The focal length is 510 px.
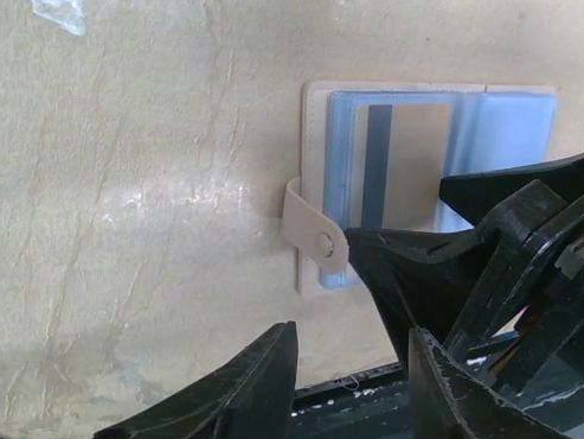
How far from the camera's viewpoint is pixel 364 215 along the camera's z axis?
25.2cm

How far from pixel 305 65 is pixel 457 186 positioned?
0.326 ft

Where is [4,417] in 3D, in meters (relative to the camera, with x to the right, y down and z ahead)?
(-0.113, 0.079, 0.219)

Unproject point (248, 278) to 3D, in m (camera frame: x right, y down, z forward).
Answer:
(-0.019, 0.027, 0.243)

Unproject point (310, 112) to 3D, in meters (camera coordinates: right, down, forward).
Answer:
(0.009, -0.046, 0.225)

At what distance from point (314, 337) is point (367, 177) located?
0.297ft

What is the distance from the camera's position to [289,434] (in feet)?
0.929

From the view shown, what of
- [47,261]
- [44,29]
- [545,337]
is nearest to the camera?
[545,337]

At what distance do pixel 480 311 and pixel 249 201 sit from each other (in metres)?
0.115

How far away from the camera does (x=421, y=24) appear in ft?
0.768

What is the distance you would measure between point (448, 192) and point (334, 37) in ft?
0.324

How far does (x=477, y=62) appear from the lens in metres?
0.254

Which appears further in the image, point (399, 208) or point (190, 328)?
point (399, 208)

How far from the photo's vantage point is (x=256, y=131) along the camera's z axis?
8.67 inches

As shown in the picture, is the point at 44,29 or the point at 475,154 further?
the point at 475,154

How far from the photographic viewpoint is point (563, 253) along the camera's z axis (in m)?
0.137

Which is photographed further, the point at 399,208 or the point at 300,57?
the point at 399,208

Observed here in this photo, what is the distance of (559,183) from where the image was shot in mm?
202

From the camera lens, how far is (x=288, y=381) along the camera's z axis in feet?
0.419

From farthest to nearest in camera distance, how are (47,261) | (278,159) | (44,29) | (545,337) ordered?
(278,159), (47,261), (44,29), (545,337)

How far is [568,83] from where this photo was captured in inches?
11.25

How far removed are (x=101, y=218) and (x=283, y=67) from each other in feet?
0.305

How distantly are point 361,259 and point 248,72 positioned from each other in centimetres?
8.8
